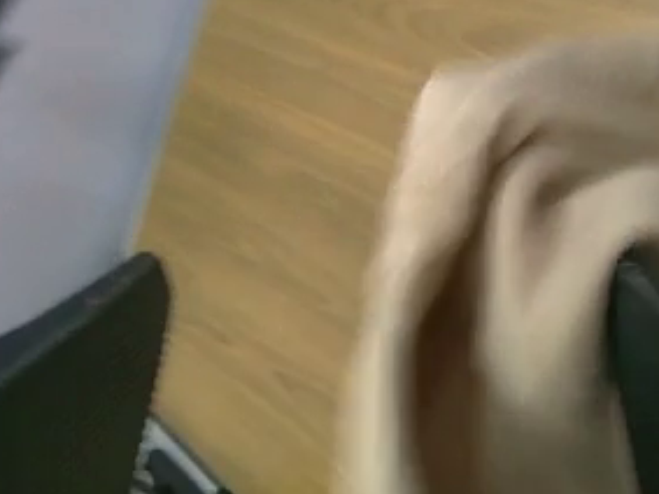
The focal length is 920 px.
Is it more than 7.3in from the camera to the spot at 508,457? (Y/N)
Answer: N.
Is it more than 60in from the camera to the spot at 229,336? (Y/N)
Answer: N.
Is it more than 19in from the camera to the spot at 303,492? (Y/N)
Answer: Y.
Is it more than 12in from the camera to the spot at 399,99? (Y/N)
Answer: Y.
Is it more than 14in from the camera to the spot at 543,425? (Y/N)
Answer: N.
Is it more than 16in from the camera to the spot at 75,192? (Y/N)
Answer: Y.
